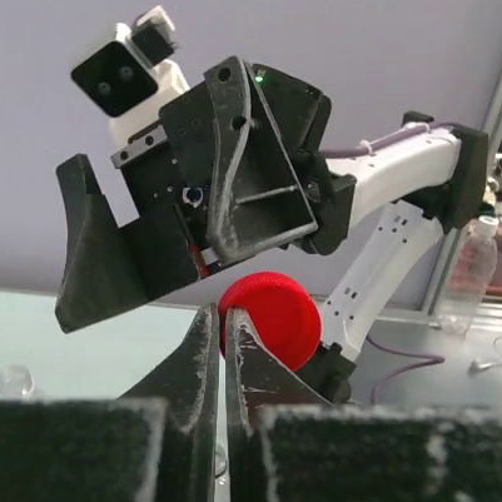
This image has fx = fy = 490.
Input: If the white cap at (x=488, y=223) should be pushed toward the small round red plastic cap at (x=284, y=316), do the fingers go on its left or right side in the camera image?
[A] right [B] left
Output: A
Input: With a dark bar growing down from the image's top, would the white cap at (x=488, y=223) stay uncovered longer than the small round red plastic cap at (x=284, y=316)?
[A] no [B] yes
Output: A
Input: Suppose a person claims the bottle at (x=468, y=284) is farther from the lens than the small round red plastic cap at (x=284, y=316). Is that person wrong or right?
[A] wrong [B] right
Output: B
Input: From the camera's viewpoint, should the small round red plastic cap at (x=284, y=316) be moved left or right to close the sideways gap to the white cap at (x=488, y=223)?
[A] left [B] right
Output: B
Input: If I add a logo on one half, which half keeps it off the bottle at (x=468, y=284), right or left?
[A] right [B] left
Output: B
Input: Which of the small round red plastic cap at (x=284, y=316) or the white cap at (x=488, y=223) sits with a smaller gap to the image's upper border?
[A] the white cap [B] the small round red plastic cap
Output: A
